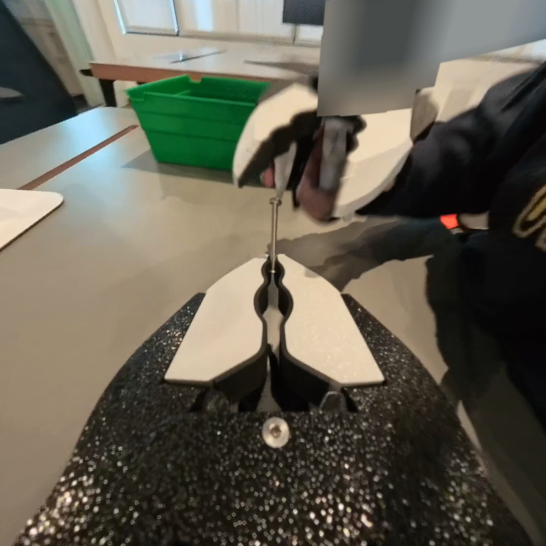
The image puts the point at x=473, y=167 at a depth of 22 cm.
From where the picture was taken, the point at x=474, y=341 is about 19 cm away.
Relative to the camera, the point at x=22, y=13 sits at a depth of 245 cm.
